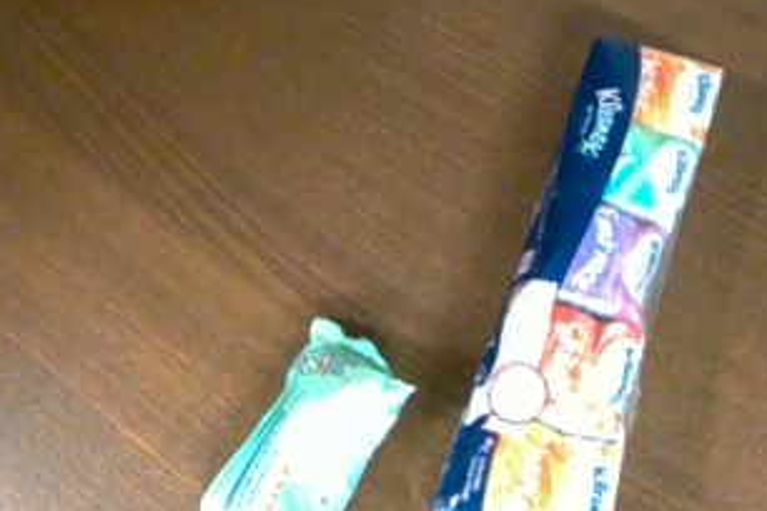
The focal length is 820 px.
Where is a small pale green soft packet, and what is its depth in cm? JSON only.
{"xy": [302, 492], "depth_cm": 37.7}
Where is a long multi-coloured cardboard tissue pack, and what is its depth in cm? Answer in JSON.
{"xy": [585, 306], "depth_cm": 38.1}
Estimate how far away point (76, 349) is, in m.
0.438
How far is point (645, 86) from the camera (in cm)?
43.9
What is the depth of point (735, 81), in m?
0.510
